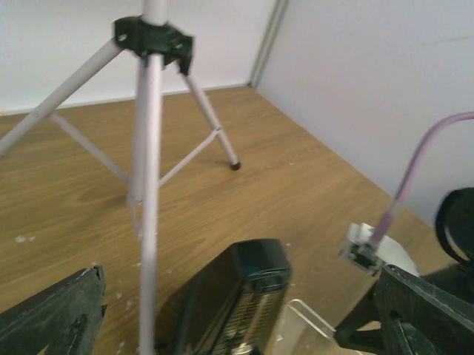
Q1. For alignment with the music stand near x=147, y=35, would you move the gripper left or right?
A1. left

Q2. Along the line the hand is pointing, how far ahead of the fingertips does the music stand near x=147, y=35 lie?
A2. approx. 19.1cm

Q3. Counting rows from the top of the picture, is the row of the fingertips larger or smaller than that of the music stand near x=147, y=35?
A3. larger

